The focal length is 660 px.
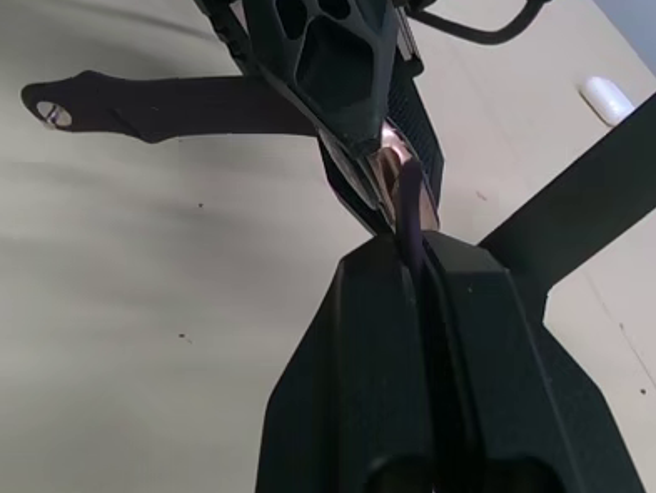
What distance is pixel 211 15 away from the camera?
166mm

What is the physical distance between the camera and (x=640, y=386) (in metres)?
0.330

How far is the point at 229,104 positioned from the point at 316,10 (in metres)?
0.042

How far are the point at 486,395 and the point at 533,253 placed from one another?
0.781 ft

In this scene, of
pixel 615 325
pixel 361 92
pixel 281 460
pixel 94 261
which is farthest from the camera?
pixel 615 325

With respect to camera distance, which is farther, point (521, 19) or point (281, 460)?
point (521, 19)

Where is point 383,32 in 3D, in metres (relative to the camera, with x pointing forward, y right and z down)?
(0.118, 0.010, -0.040)

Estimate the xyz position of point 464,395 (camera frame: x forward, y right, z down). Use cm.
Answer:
(6.4, 1.3, 1.4)

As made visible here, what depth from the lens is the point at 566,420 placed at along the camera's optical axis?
0.064m

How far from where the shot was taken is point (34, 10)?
0.256 metres

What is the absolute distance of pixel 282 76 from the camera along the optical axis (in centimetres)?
11.3

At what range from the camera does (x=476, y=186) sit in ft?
1.188

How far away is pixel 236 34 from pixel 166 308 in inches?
3.53

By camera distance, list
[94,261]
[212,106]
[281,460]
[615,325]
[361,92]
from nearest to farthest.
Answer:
[281,460], [361,92], [212,106], [94,261], [615,325]

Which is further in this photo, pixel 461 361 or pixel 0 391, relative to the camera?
pixel 0 391

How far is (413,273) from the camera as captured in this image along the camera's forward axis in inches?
3.27

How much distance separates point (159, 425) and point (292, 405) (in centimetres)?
12.7

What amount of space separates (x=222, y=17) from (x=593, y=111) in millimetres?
466

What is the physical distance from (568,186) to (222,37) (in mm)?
155

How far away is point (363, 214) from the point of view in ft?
0.437

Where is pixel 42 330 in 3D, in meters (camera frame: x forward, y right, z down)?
(0.183, -0.079, 0.023)

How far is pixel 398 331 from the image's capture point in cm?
6.9

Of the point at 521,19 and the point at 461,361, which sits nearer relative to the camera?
the point at 461,361
